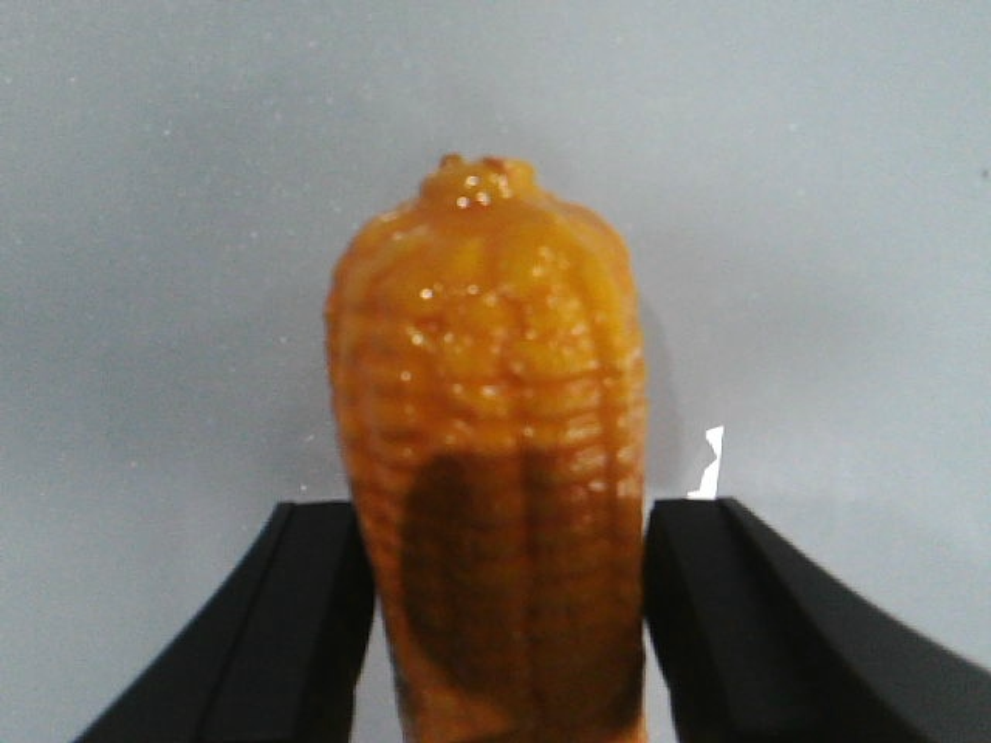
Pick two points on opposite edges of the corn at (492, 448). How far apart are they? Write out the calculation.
Actual span ≈ 3.9 cm
Endpoints: (342, 448), (641, 448)
Apparent span = 641 - 342 = 299 px
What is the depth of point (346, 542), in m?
0.100
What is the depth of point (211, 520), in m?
0.145
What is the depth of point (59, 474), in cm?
14.3
